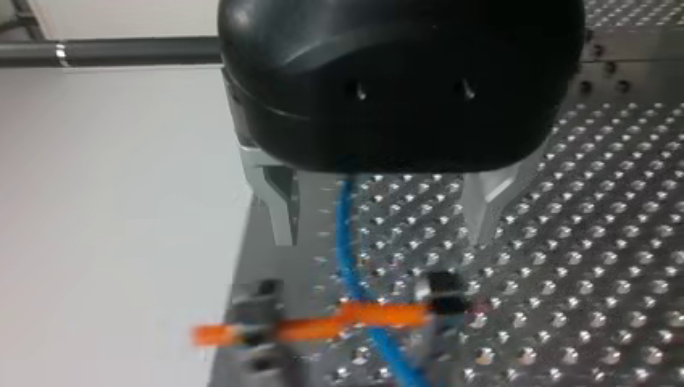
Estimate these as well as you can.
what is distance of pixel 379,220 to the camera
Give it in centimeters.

30.7 centimeters.

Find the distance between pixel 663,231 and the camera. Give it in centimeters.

29.8 centimeters.

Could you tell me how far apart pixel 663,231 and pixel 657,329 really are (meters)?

0.078 meters.

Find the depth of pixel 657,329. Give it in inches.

9.7 inches.

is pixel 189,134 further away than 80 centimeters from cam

No.

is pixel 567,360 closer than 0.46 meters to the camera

Yes.

